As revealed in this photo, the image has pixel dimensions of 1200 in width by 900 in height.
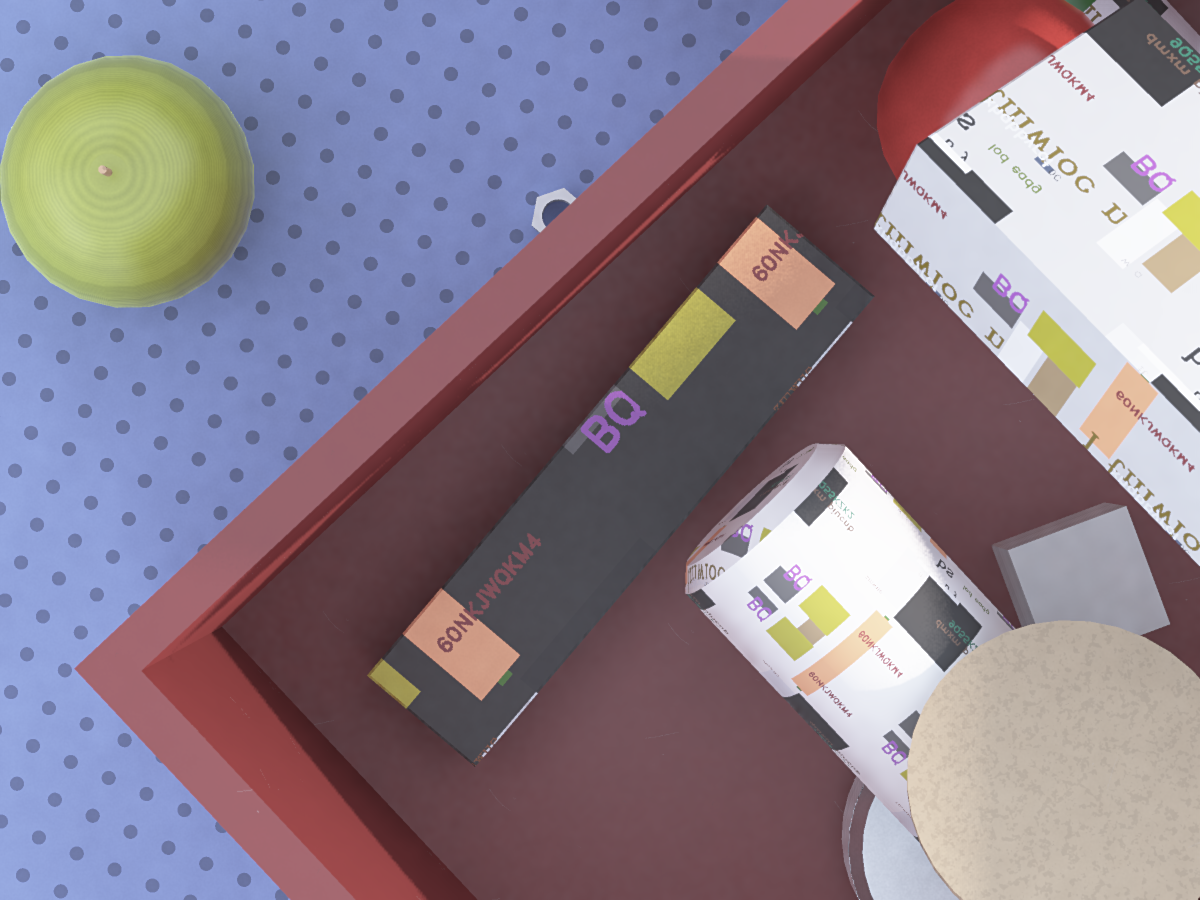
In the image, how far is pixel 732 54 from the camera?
781mm

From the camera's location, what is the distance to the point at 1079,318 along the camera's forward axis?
29.43 inches

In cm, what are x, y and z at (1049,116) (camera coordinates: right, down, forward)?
(12.0, -8.9, 77.5)

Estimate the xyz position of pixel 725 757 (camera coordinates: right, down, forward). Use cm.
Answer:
(4.1, 10.1, 95.0)

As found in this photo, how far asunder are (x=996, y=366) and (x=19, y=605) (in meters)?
0.329

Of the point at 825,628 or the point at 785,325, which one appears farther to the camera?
the point at 785,325

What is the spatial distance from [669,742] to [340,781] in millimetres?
112

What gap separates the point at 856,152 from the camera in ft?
3.111

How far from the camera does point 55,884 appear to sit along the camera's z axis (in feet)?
3.130

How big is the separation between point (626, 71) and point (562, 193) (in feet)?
0.152

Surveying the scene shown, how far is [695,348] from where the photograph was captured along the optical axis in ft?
2.986

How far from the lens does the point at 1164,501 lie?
0.761 m

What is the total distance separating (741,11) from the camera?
95.1cm

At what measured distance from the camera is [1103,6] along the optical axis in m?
0.890

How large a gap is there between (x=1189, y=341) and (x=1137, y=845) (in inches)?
6.22

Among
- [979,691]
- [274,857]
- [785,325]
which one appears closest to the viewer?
[274,857]

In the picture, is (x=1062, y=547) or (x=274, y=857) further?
(x=1062, y=547)

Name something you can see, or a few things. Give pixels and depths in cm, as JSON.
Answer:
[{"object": "block", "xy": [1082, 572], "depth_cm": 91.0}]
